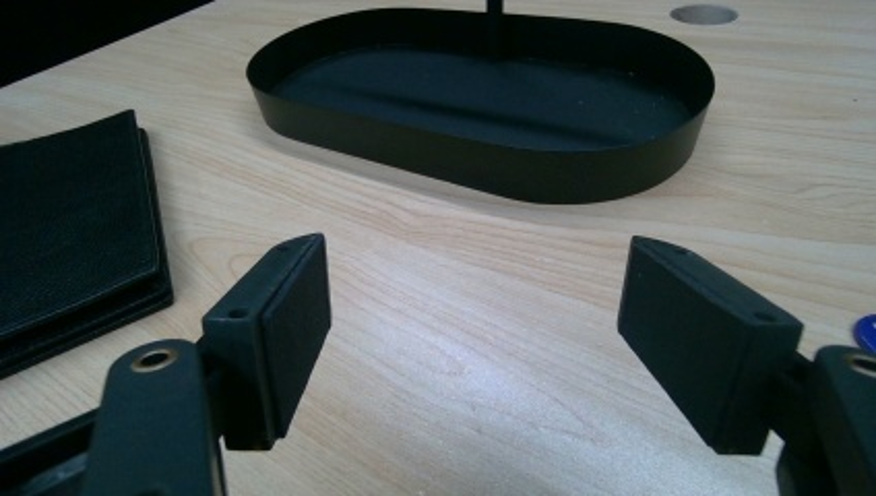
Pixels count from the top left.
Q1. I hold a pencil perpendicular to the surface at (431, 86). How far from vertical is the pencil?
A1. 0°

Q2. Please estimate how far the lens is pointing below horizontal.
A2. 45°

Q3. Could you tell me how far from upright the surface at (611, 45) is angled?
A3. 11°

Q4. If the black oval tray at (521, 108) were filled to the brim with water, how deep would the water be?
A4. 1 in

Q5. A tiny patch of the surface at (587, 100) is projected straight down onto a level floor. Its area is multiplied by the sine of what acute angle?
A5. 89°

